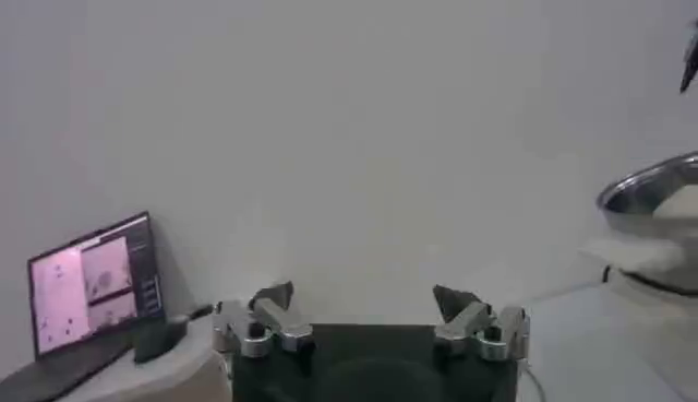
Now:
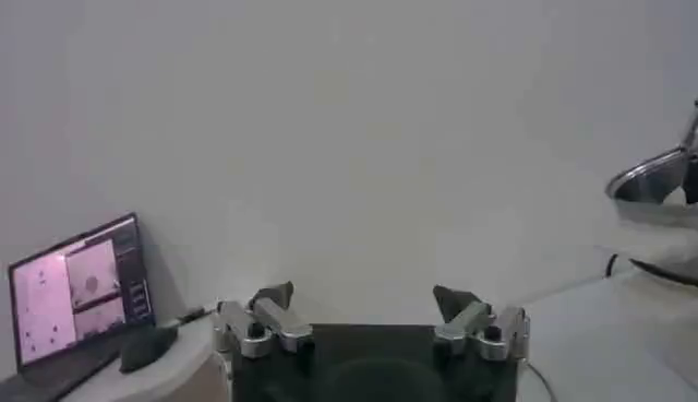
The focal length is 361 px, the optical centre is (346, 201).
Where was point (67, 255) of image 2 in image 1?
[82, 250]
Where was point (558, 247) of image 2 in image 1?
[557, 252]
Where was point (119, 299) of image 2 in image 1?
[131, 294]
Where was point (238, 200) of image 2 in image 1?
[246, 201]
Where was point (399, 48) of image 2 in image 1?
[404, 56]
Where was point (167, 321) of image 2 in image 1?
[176, 316]
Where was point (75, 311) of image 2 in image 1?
[90, 304]
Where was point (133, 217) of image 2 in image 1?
[146, 216]
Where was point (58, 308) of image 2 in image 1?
[73, 301]
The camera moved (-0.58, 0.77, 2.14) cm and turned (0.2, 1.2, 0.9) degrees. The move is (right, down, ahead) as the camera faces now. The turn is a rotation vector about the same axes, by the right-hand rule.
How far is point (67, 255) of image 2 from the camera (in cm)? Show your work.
Match in image 1: (82, 250)
Lens distortion: small
Without the rotation = (82, 250) rotated by (-0.2, -1.2, -0.9) degrees = (71, 256)
Shift in x = 71 - 67 = 4 px, too small to triangulate
Estimated depth ~ 79.9 cm
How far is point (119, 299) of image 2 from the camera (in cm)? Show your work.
Match in image 1: (131, 294)
Lens distortion: small
Without the rotation = (131, 294) rotated by (-0.2, -1.2, -0.9) degrees = (122, 300)
Shift in x = 122 - 119 = 3 px, too small to triangulate
Estimated depth ~ 74.7 cm
